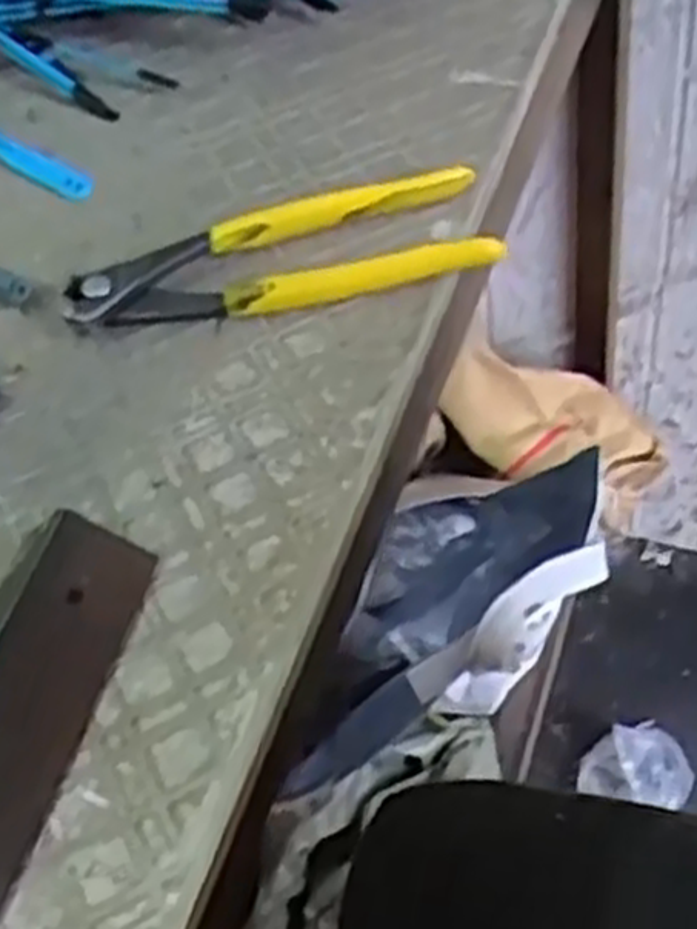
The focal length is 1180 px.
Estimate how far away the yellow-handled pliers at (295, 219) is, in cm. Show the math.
Edges: (71, 280), (468, 185)
Physical size parallel to the image plane ≈ 15.8 cm
Size in the image = √((468 − 71)² + (280 − 185)²) = 408 px
Depth = focal length × physical size / size in the image = 1180 × 15.8 / 408 = 45.7 cm
